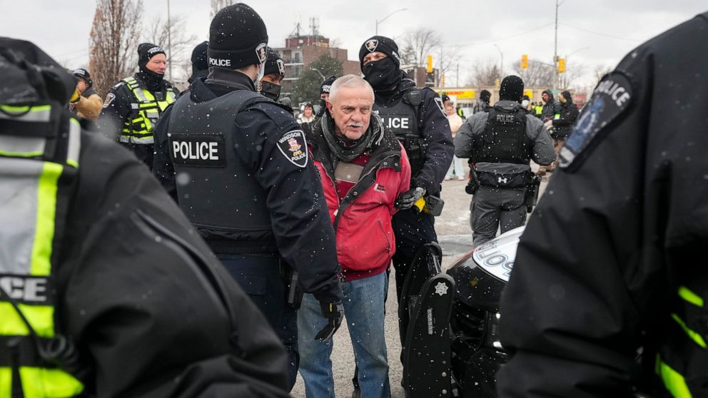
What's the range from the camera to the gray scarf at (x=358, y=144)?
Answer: 4.11 m
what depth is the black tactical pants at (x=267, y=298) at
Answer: 3.64 m
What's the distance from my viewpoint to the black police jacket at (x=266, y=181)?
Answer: 3.52 m
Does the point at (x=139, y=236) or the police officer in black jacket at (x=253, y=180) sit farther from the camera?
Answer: the police officer in black jacket at (x=253, y=180)
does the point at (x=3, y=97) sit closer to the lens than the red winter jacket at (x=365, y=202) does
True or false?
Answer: true
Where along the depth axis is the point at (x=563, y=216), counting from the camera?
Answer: 2.24 m
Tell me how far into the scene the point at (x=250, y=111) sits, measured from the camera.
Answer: 3.53 m
